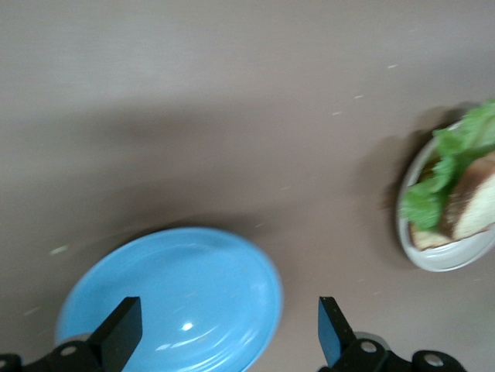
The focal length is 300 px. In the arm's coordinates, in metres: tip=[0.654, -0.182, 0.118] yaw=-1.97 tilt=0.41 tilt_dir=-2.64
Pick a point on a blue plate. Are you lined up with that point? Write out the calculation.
Blue plate: pixel (209, 288)
Spot straight below the gripper: (193, 212)
Offset right in the image ≈ 0.008 m
Offset up in the image ≈ -0.081 m
Image right, in the arm's axes = (cos(yaw), sin(yaw)) = (cos(-1.97), sin(-1.97)) = (-0.389, -0.921)
Image up, in the arm's axes = (-sin(yaw), cos(yaw)) = (0.921, -0.389)
Move = offset right · image right + offset up · image up = 0.008 · (-0.389, -0.921) + (-0.081) · (0.921, -0.389) = (-0.078, 0.024) m
Target = tip + move = (0.654, -0.182) + (-0.078, 0.024) = (0.576, -0.158) m
Distance to move = √((-0.078)² + 0.024²) = 0.082 m
Lined up (within 0.02 m)? 0.082 ≥ 0.02, so no
